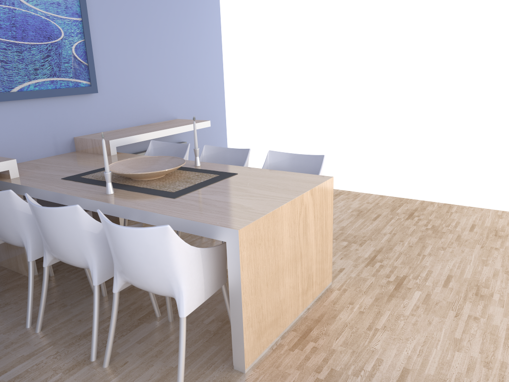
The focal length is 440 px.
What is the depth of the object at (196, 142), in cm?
304.5
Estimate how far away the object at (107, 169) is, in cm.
243.8
